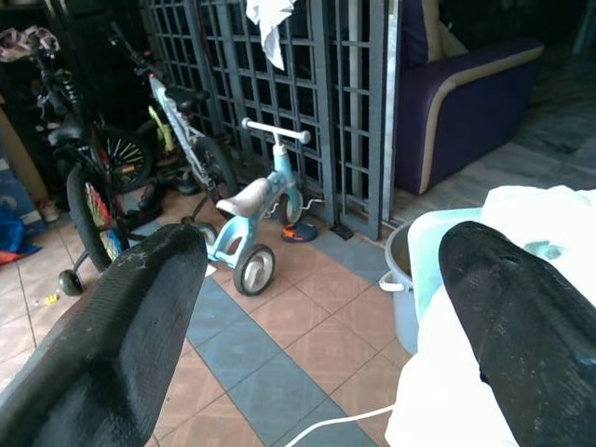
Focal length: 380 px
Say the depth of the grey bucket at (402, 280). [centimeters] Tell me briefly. It's roughly 85 cm from the lens.
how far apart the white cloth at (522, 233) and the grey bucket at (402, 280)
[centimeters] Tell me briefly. My estimate is 50 cm.
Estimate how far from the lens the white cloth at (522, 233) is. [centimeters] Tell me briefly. Roughly 36 cm.
